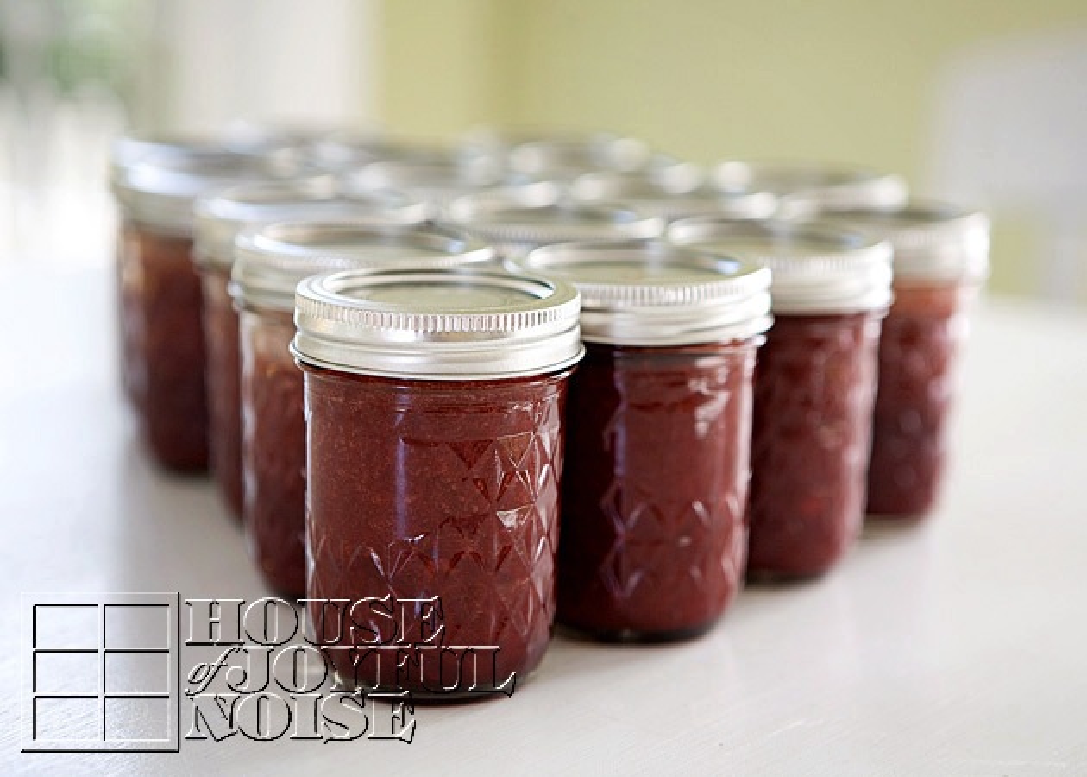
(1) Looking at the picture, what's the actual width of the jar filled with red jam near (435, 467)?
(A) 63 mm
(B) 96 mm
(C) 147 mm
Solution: (A) 63 mm
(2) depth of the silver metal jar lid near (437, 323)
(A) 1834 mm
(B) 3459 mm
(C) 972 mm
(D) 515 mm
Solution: (D) 515 mm
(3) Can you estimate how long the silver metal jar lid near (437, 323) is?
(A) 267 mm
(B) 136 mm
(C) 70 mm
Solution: (C) 70 mm
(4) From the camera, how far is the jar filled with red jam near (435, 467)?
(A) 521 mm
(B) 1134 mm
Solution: (A) 521 mm
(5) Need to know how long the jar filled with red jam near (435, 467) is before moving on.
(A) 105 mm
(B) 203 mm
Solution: (A) 105 mm
